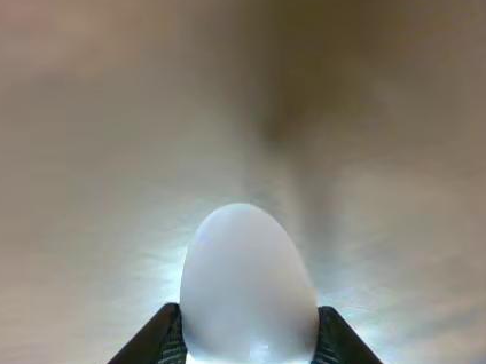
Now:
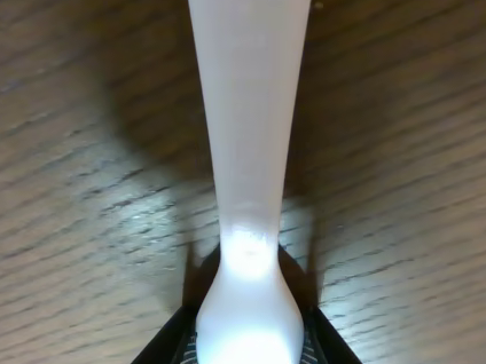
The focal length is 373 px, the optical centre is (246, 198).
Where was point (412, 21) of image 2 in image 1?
out of view
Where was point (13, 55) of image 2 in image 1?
out of view
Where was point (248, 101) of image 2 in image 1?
out of view
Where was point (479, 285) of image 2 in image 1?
out of view
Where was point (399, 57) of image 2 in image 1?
out of view
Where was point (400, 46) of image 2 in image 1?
out of view
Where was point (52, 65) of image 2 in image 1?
out of view
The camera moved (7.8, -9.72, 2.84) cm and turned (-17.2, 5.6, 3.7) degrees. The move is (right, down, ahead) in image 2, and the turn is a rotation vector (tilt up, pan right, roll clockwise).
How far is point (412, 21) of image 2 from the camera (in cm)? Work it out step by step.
Same point in image 1: out of view, so can't triangulate
Depth ≈ 5.8 cm
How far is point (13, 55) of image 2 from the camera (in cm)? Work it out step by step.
Same point in image 1: out of view, so can't triangulate
Depth ≈ 6.2 cm
